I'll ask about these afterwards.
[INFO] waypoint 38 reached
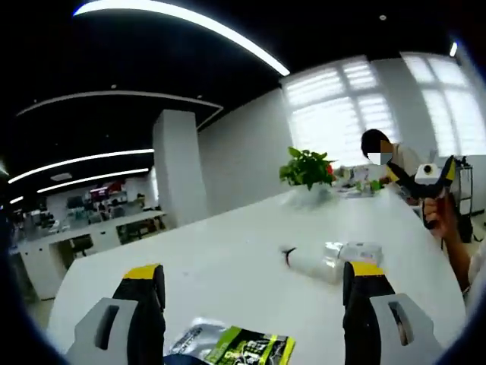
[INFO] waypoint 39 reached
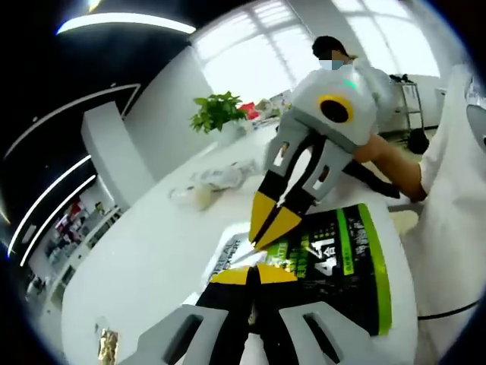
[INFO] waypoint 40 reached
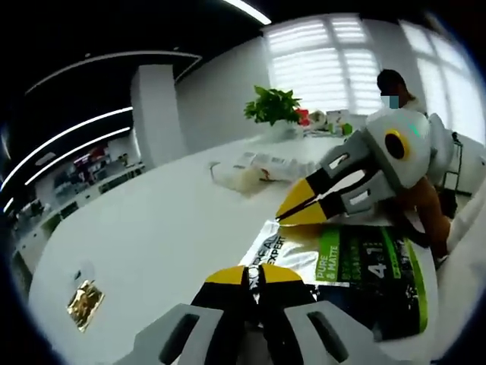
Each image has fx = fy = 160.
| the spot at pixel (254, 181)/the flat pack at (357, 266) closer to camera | the flat pack at (357, 266) |
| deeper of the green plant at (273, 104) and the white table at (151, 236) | the green plant |
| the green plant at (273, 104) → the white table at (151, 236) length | 0.93 m |
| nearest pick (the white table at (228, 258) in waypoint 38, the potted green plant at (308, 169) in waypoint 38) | the white table |
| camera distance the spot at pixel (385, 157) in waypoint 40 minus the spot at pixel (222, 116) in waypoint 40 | -2.64 m |
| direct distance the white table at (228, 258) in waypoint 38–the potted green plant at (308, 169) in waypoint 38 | 0.73 m |
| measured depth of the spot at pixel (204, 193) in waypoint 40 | 0.31 m |
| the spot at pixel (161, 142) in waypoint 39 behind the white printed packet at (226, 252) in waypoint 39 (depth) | 2.62 m |
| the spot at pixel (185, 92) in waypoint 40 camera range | 3.02 m |
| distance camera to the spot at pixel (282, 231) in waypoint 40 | 0.16 m |
